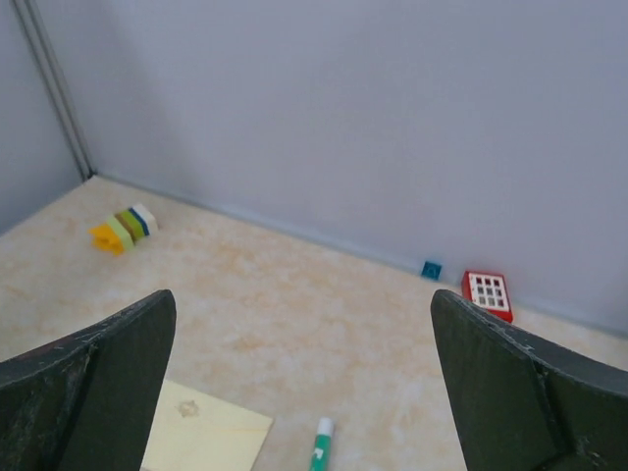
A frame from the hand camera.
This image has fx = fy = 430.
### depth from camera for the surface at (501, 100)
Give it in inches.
The surface at (501, 100) is at a depth of 21.9 inches.

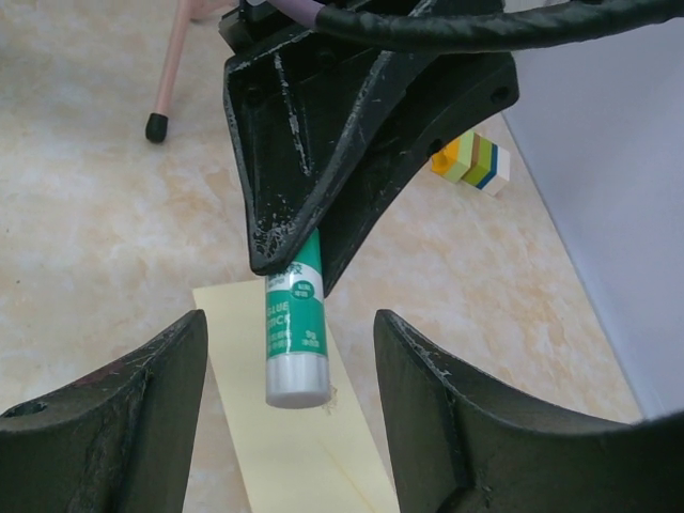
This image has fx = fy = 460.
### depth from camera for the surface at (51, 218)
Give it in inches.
The surface at (51, 218) is at a depth of 13.8 inches.

